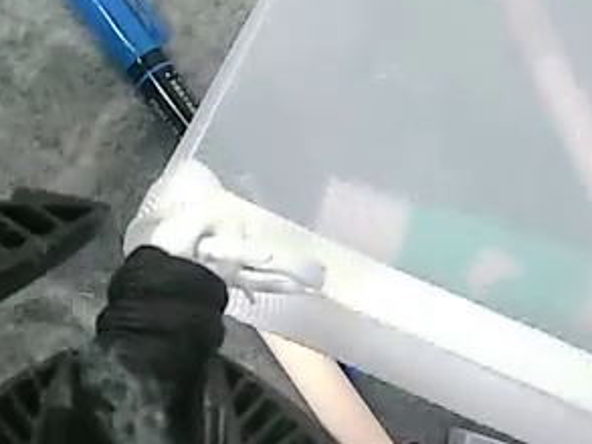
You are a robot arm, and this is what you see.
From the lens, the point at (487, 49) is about 260 mm away.
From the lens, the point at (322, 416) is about 232 mm away.
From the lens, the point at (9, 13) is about 248 mm away.
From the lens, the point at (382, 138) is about 250 mm away.
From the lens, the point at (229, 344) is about 238 mm away.
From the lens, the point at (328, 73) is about 252 mm away.
